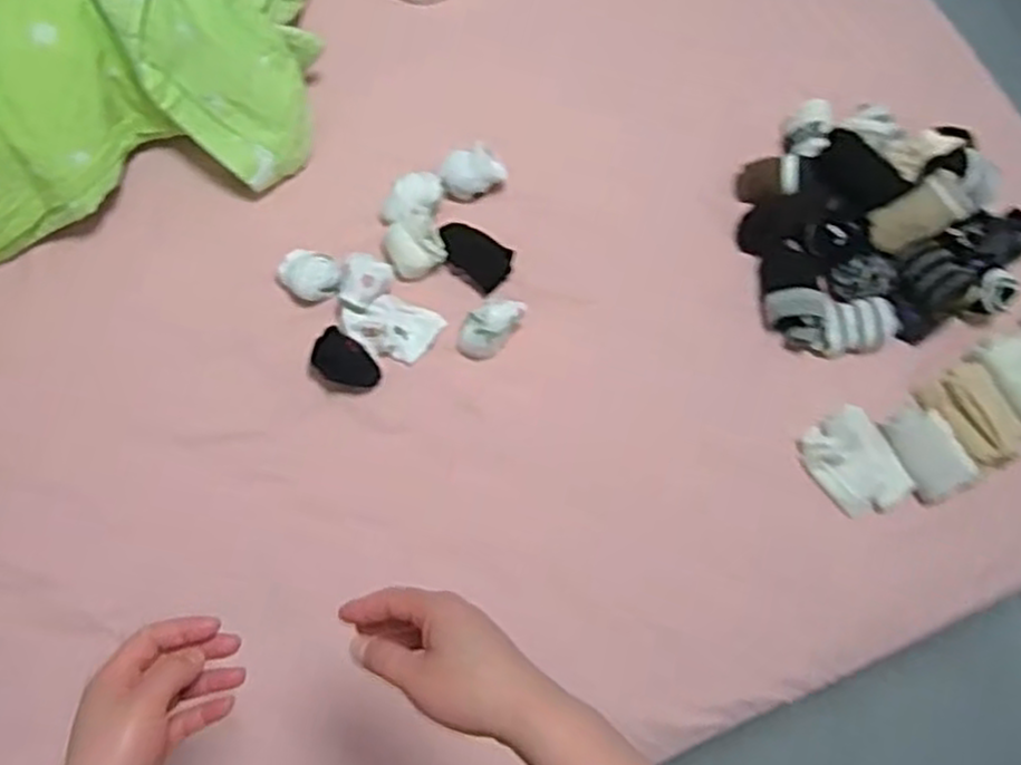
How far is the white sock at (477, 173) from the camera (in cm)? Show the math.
Endpoints: (442, 186), (502, 162)
Real size ≈ 7.7 cm
Size in the image = √((502 - 442)² + (186 - 162)²) = 65 px
Focal length ≈ 820 px
Distance = focal length · real size / size in the image = 820 · 7.7 / 65 = 97.1 cm
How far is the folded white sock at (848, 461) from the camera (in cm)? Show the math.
Endpoints: (824, 417), (886, 511)
Real size ≈ 12.2 cm
Size in the image = √((886 - 824)² + (511 - 417)²) = 113 px
Distance = focal length · real size / size in the image = 820 · 12.2 / 113 = 88.5 cm
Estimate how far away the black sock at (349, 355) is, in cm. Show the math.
Endpoints: (315, 340), (377, 385)
Real size ≈ 8.6 cm
Size in the image = √((377 - 315)² + (385 - 340)²) = 77 px
Distance = focal length · real size / size in the image = 820 · 8.6 / 77 = 91.6 cm
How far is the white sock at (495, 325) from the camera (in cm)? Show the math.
Endpoints: (510, 299), (466, 357)
Real size ≈ 8.2 cm
Size in the image = √((510 - 466)² + (357 - 299)²) = 73 px
Distance = focal length · real size / size in the image = 820 · 8.2 / 73 = 92.1 cm
